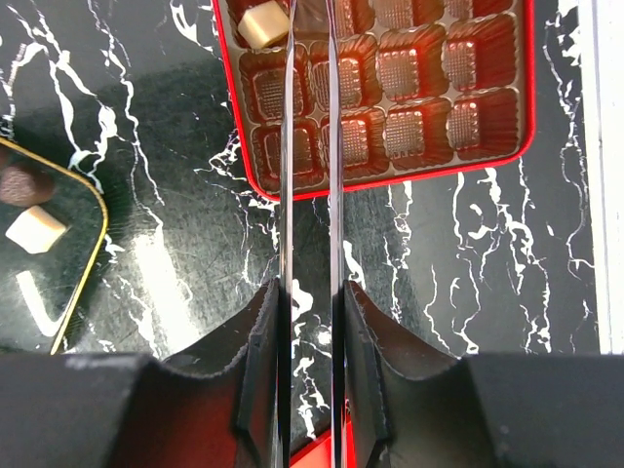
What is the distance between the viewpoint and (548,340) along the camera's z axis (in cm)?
34.6

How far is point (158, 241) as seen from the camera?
29.8 centimetres

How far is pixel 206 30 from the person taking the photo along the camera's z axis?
265 mm

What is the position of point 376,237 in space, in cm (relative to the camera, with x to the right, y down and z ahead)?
(4.9, -0.1, 31.0)

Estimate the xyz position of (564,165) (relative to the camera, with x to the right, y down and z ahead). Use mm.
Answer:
(201, -59, 306)

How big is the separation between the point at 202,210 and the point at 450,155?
18.5cm

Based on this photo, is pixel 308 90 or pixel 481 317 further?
pixel 481 317

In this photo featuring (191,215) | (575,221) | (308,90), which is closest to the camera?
(308,90)

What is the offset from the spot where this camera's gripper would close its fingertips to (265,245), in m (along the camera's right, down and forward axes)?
(-0.038, -0.014, 0.156)

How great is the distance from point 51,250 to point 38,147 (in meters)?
0.077

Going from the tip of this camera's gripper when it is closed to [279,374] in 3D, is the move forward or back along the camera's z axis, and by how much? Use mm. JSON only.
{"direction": "back", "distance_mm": 32}

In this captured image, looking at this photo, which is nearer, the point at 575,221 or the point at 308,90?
the point at 308,90

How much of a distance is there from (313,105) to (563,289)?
0.267m

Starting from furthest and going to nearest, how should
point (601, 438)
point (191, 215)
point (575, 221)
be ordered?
point (575, 221) → point (191, 215) → point (601, 438)

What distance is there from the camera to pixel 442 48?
0.238 m

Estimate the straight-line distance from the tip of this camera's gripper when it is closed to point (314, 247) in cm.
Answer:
16.0

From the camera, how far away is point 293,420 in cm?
34.8

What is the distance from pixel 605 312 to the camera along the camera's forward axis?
0.343 m

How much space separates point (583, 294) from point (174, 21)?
0.399 metres

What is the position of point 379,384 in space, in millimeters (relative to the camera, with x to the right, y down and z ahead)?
(11, 24, 63)

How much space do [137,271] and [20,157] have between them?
0.370ft

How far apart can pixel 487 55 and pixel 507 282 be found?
18.4 cm

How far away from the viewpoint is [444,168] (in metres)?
0.248

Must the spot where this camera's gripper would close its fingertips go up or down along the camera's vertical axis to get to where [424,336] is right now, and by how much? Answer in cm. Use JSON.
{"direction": "down", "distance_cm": 6.8}

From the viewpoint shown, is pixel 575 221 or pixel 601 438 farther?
pixel 575 221

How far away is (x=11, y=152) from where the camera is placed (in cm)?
26.3

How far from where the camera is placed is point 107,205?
28.9cm
